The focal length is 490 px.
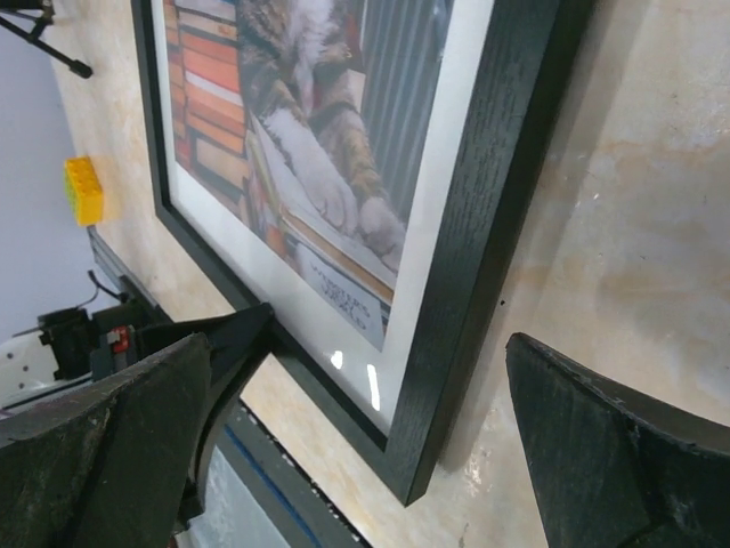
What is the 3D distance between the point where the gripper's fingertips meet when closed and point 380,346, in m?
0.107

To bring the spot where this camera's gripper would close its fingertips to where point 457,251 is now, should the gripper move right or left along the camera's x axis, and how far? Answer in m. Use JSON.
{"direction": "right", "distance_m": 0.037}

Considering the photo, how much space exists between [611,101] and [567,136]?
0.016m

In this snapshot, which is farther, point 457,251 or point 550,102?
point 457,251

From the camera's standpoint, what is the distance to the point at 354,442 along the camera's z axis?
29.5 centimetres

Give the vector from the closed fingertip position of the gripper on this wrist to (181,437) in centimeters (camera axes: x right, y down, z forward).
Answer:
(-4.5, 2.0, -2.4)

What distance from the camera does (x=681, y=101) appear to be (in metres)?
0.124

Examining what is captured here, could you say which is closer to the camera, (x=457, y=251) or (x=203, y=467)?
(x=457, y=251)

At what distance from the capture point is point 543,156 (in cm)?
15.9

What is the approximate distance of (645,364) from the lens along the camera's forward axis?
0.499 feet

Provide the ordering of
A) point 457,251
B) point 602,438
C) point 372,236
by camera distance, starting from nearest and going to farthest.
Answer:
point 602,438 < point 457,251 < point 372,236

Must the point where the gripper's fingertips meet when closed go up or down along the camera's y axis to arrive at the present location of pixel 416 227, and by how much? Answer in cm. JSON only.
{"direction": "up", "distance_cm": 4.1}

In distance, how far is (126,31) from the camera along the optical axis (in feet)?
1.440

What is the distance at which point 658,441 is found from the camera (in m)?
0.073

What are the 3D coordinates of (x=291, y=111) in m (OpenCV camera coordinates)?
(-0.039, -0.086, 0.260)

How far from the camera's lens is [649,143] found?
0.437 ft

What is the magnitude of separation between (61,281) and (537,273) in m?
0.965

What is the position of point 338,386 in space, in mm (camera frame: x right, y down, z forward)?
(-16, 69, 302)

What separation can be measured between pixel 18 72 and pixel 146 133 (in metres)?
0.498

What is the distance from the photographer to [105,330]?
65.3 centimetres

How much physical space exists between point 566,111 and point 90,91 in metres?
0.631

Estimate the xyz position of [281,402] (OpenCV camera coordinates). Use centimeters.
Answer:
(-6.9, 10.5, 40.4)

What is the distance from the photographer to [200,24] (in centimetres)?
31.6

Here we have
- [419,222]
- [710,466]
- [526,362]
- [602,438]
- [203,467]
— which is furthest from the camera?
[203,467]

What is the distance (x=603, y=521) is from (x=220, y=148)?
1.050ft

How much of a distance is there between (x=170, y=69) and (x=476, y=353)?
319 millimetres

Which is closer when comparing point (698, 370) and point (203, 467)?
point (698, 370)
